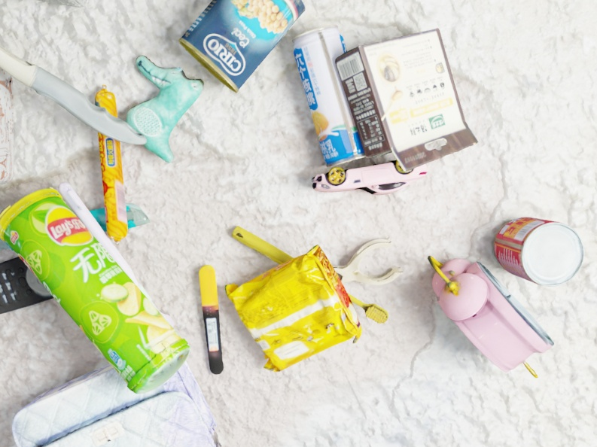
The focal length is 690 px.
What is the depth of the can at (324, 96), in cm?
71.1
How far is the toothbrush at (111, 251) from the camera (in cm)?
72.7
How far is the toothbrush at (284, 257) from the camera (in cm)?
73.4
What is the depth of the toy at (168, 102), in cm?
71.1
